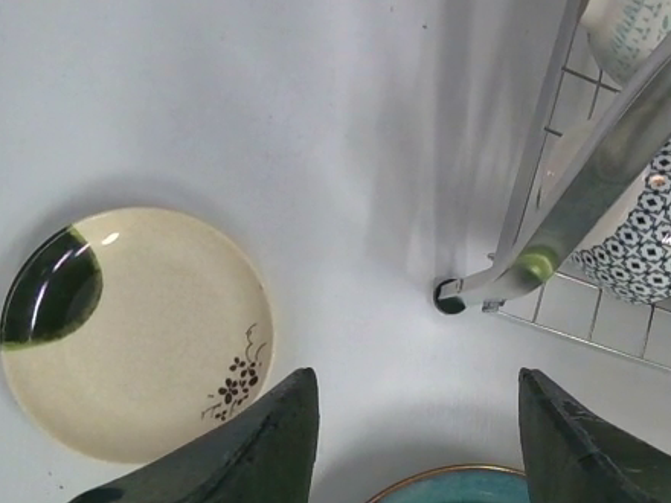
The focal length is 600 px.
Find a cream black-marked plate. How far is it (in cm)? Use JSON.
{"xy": [138, 316], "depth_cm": 36.1}
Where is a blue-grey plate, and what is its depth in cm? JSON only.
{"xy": [453, 494], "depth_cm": 37.3}
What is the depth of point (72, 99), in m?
0.36
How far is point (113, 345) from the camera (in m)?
0.36
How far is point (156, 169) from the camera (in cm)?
37.0
